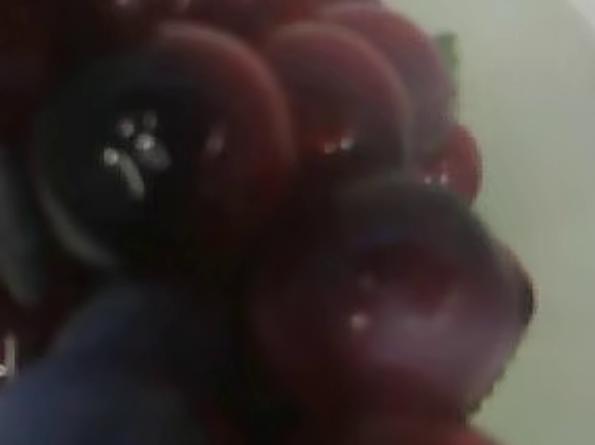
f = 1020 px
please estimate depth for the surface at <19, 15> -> 9.0 cm.
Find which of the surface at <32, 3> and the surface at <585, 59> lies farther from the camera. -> The surface at <585, 59>.
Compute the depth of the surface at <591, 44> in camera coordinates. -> 28.1 cm.
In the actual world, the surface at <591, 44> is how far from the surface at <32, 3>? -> 22.0 cm.
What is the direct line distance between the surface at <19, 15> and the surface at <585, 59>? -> 21.7 cm.
